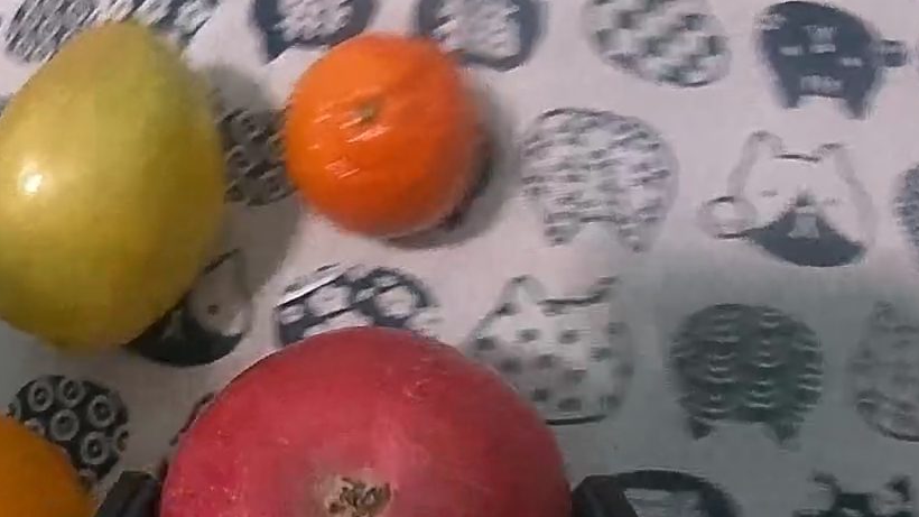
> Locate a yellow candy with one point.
Yellow candy not found.
> Find a small tangerine and give the pixel.
(382, 135)
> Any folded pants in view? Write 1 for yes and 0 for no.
0
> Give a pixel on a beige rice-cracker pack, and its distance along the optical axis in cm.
Not found.
